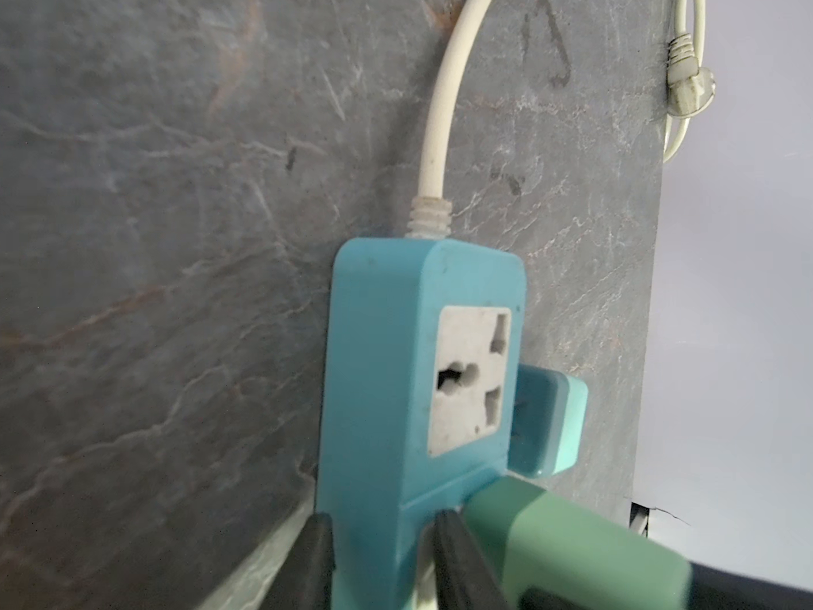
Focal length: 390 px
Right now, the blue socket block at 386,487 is 0.016 metres from the gripper tips.
